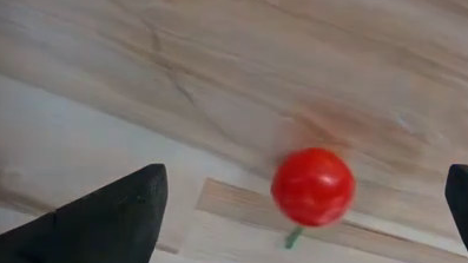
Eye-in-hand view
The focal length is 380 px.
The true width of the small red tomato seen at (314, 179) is 2.3 centimeters.
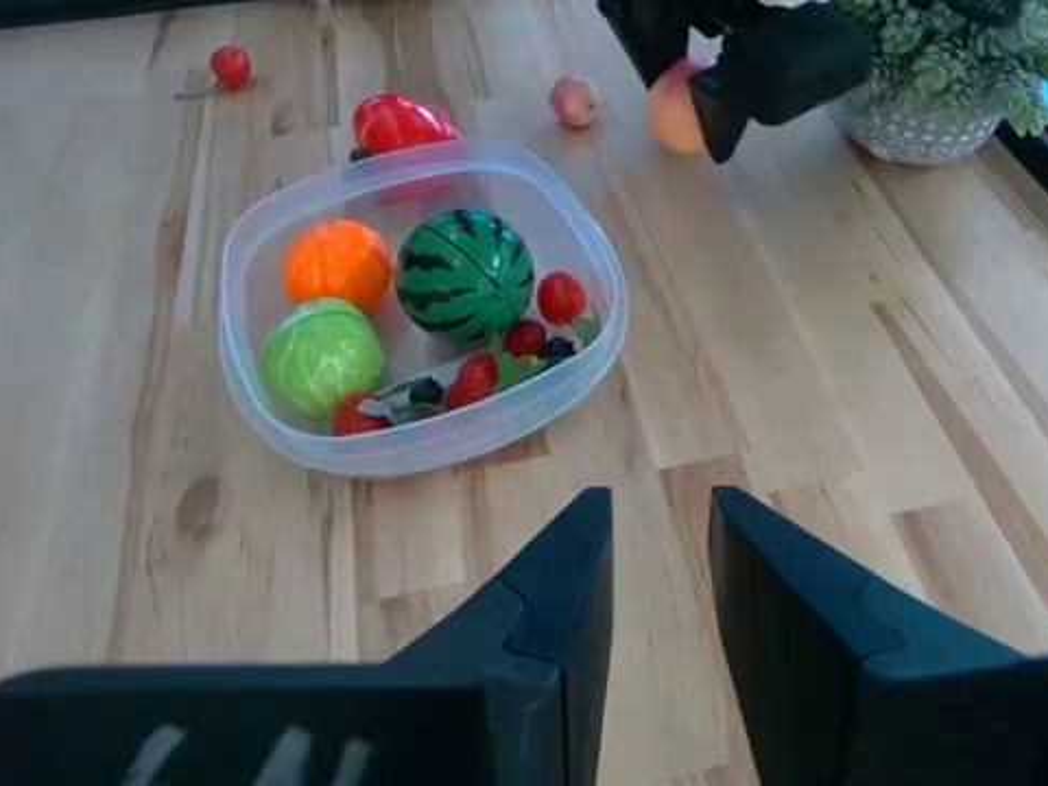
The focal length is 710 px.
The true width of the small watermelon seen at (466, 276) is 5.9 centimeters.
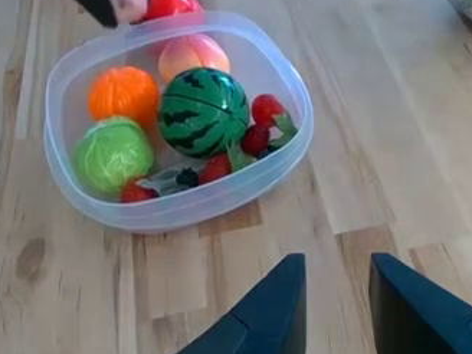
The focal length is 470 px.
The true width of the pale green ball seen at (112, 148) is 5.0 centimeters.
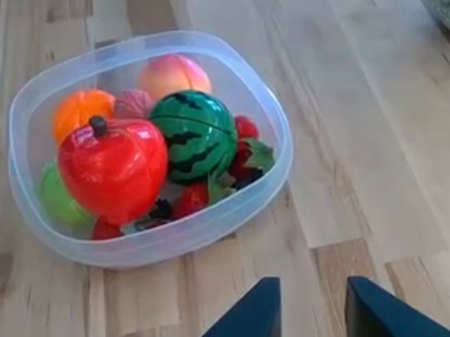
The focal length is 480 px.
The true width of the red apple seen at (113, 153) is 5.6 centimeters.
